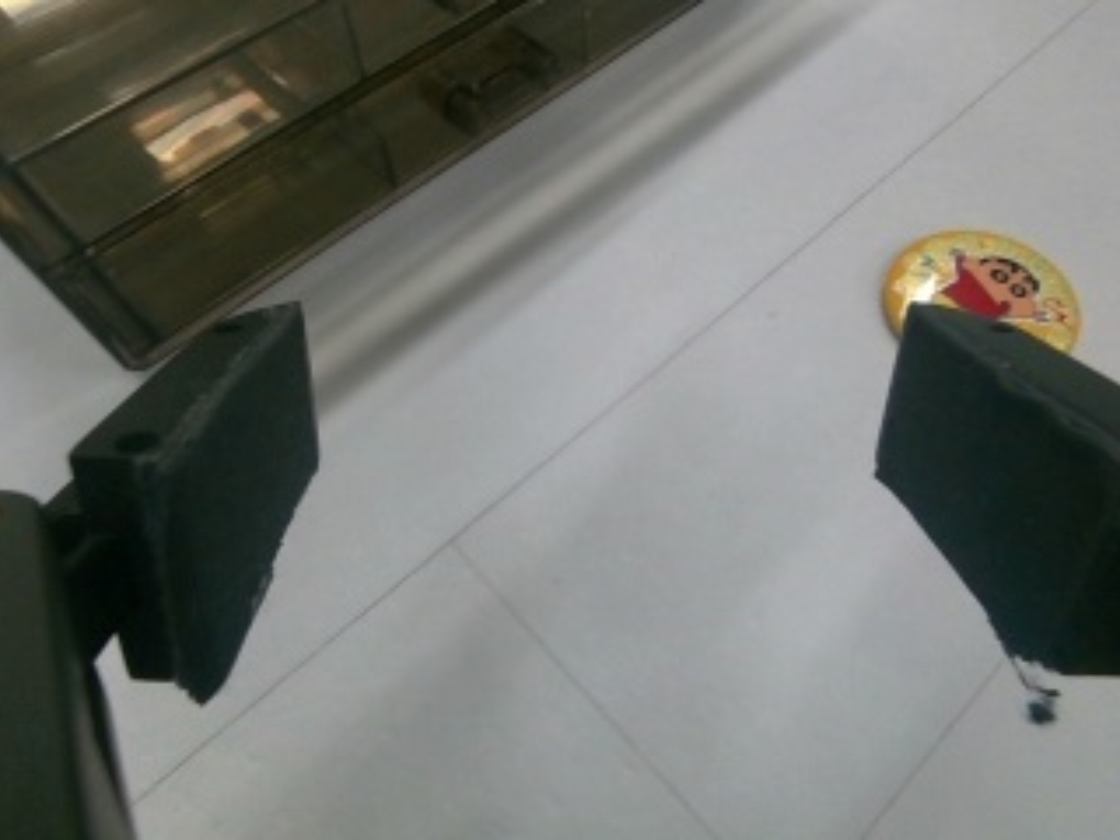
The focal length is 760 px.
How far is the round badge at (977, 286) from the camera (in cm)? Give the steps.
Actual size ≈ 4.2 cm
Edges: (889, 277), (1073, 297)
Apparent size = √((1073 − 889)² + (297 − 277)²) = 185 px
Distance from the camera = focal length × actual size / apparent size = 760 × 4.2 / 185 = 17.3 cm
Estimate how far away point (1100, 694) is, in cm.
14.2
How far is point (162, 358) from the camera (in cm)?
18.2
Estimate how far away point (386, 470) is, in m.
0.17
